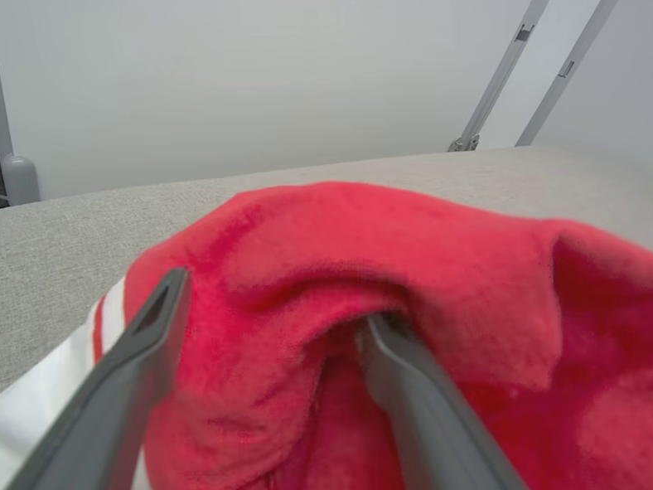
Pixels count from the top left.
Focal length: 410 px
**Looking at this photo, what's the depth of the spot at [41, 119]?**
494 millimetres.

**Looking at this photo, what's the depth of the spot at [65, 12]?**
441 millimetres.

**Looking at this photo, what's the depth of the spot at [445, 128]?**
1101 millimetres.

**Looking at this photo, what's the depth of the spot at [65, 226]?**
266 millimetres.

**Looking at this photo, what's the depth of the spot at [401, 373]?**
78 millimetres.

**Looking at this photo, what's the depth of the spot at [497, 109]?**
1127 millimetres.

